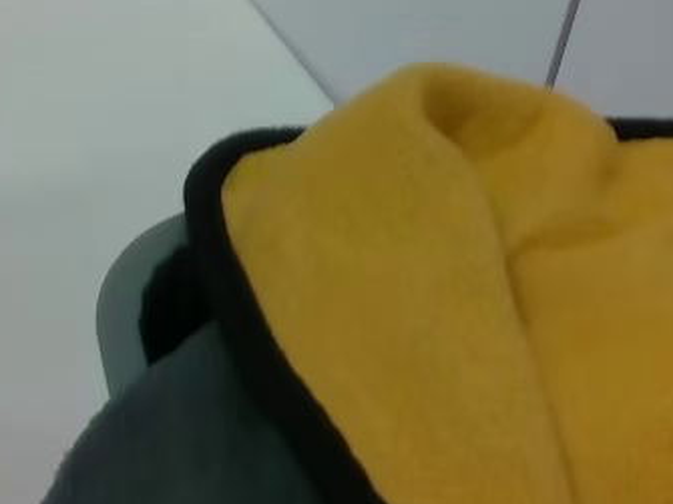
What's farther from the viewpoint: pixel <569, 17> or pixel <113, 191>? pixel <113, 191>
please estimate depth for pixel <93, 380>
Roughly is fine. 0.52m
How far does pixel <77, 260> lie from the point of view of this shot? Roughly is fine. 0.58m
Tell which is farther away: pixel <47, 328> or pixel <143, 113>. pixel <143, 113>
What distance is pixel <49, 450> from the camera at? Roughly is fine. 0.48m
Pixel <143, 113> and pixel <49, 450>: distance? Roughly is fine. 0.26m
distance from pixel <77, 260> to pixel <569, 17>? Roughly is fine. 0.25m
